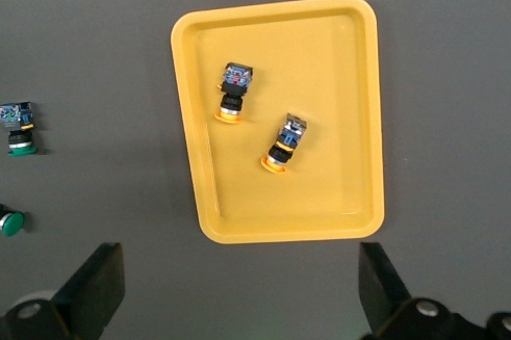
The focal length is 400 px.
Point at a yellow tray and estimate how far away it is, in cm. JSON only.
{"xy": [311, 50], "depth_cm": 54.1}
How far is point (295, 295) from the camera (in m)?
0.63
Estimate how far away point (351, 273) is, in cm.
61.4
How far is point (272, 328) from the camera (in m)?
0.65
